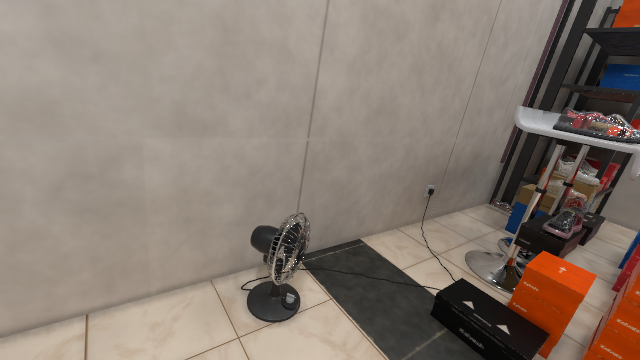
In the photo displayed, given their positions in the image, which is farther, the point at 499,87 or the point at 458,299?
the point at 499,87

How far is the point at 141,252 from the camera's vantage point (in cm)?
97.7

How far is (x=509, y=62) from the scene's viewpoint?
195.3cm

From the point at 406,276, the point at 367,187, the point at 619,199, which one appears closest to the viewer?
the point at 406,276

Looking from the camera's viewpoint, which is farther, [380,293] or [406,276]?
[406,276]

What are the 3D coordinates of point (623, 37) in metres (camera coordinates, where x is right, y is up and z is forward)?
(2.162, 1.015, 2.031)

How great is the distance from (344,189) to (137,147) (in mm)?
913

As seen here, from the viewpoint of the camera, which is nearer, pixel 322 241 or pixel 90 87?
pixel 90 87

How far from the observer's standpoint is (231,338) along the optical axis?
94.9cm

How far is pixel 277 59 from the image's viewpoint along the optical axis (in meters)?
1.01

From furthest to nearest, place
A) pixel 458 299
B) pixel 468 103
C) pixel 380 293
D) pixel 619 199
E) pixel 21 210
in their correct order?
pixel 619 199
pixel 468 103
pixel 380 293
pixel 458 299
pixel 21 210

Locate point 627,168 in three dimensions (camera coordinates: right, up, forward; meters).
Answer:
(2.816, 0.105, 2.612)

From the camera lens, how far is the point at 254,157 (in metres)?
1.09

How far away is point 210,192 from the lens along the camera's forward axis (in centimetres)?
104.3

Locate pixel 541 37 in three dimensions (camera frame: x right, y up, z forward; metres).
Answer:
(1.622, 1.044, 2.089)

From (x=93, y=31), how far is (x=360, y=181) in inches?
46.24

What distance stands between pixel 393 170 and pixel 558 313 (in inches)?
36.30

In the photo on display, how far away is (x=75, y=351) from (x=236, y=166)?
0.72 metres

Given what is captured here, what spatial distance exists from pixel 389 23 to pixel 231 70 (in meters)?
0.74

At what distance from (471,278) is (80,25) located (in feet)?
5.98

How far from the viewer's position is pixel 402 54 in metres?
1.35

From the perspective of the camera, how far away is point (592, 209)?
2.47 metres

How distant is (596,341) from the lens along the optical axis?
0.98 m
